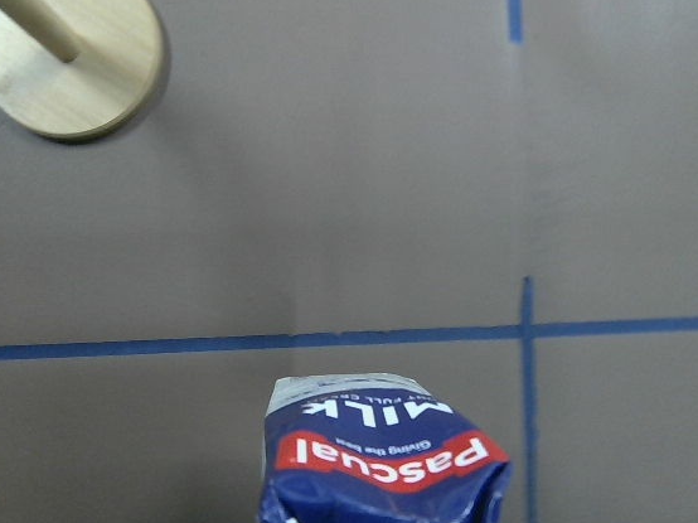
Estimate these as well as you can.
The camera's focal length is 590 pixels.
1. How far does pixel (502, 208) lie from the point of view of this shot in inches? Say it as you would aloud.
seventeen inches
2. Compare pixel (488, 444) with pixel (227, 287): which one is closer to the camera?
pixel (488, 444)
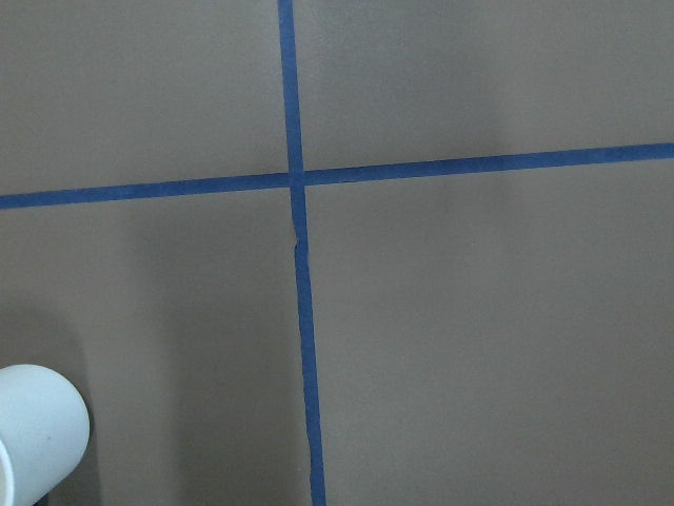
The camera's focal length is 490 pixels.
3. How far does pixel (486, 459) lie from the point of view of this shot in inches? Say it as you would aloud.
thirteen inches
